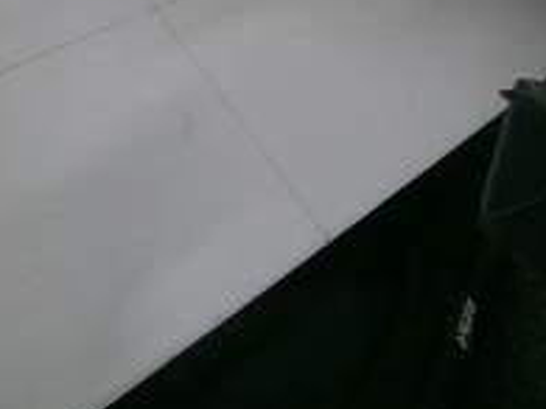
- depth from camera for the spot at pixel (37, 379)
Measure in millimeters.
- 161mm
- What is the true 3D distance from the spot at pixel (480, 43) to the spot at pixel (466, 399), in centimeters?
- 15cm
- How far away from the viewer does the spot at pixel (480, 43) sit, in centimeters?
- 29cm
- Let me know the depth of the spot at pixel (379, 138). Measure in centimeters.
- 24cm
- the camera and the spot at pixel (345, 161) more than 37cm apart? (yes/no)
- no
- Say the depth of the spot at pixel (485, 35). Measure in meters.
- 0.29m
